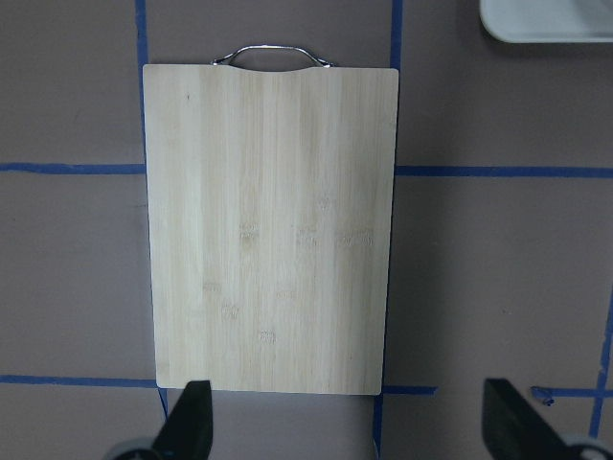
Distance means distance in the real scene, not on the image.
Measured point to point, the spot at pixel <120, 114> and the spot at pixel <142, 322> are 21.8 centimetres apart.
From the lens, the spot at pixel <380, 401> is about 49.0 centimetres away.
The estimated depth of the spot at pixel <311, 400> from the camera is 49.2 centimetres.
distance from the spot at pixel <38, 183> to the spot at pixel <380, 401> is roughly 42.9 centimetres
